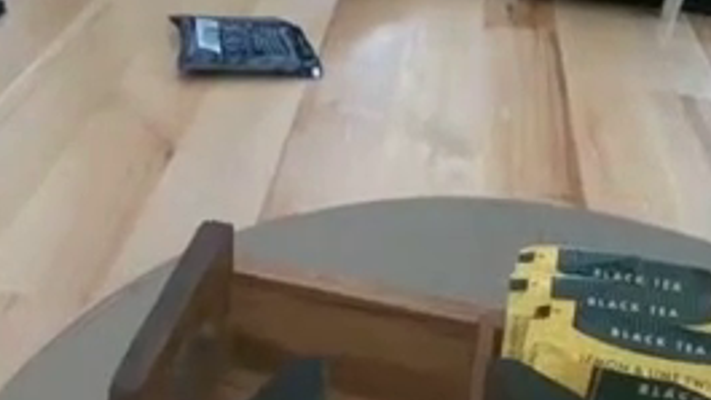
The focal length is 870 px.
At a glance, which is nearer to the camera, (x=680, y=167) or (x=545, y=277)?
(x=545, y=277)

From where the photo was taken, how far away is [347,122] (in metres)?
0.429

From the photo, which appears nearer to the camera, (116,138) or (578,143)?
(116,138)

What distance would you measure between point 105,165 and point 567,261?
8.59 inches

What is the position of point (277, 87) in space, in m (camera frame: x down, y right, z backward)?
(-0.057, -0.040, -0.450)

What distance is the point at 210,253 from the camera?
0.757 ft

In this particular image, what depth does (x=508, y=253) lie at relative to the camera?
0.352 metres

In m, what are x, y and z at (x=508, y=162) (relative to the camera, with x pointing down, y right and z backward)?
(-0.017, 0.072, -0.415)

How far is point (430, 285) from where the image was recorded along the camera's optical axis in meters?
0.330

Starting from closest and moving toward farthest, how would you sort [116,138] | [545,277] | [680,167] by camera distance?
[545,277]
[116,138]
[680,167]

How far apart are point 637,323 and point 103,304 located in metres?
0.179

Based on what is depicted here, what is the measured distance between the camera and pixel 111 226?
0.340 meters

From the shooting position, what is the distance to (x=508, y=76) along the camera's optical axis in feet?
1.603

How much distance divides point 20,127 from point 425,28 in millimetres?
249

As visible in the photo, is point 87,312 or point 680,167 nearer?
point 87,312

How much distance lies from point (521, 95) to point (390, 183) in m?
0.121

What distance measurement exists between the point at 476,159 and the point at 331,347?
179 millimetres

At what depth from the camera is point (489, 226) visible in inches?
14.43

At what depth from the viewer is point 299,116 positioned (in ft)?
1.400

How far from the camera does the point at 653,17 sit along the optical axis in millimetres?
589

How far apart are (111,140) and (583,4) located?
1.138 feet

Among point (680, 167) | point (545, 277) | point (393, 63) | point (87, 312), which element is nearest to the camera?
point (545, 277)

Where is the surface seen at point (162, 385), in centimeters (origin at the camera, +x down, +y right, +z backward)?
(4.5, -4.7, -20.8)
